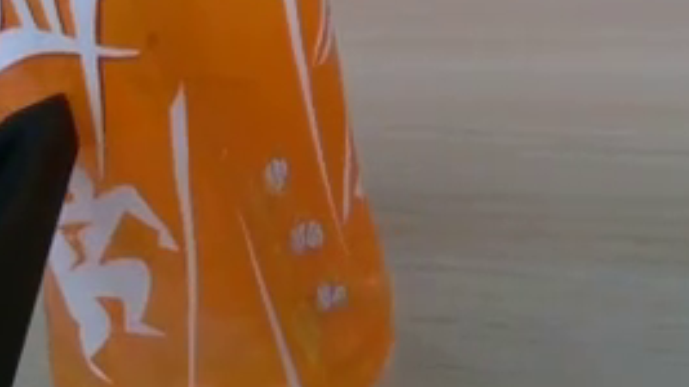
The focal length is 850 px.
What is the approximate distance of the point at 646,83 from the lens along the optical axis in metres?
0.302

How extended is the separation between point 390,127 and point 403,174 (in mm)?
29

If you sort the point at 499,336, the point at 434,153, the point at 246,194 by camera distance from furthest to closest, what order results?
the point at 434,153
the point at 499,336
the point at 246,194

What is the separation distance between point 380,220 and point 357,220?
0.319ft

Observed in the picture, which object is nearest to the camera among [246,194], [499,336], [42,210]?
[42,210]

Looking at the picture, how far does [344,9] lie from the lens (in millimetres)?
378

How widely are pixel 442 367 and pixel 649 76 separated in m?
0.159

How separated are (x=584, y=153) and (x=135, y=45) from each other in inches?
7.50

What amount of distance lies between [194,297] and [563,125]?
0.183m

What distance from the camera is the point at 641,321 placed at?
0.691 ft

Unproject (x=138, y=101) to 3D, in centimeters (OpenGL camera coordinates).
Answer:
(-2.8, 1.3, -11.8)

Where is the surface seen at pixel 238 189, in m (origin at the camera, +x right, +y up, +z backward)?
(-0.016, 0.001, -0.131)

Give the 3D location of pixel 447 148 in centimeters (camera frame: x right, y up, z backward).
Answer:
(3.5, 1.5, -28.2)

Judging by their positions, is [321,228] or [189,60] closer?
[189,60]

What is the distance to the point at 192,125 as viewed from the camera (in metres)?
0.122

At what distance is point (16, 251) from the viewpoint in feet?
0.327

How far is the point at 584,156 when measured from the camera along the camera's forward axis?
10.64 inches

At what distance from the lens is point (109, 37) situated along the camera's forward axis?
11.2 cm

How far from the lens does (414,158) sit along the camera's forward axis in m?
0.278

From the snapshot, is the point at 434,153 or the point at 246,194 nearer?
the point at 246,194

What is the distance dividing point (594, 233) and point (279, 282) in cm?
12.6

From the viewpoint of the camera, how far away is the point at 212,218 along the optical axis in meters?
0.131

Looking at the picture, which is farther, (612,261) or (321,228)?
(612,261)
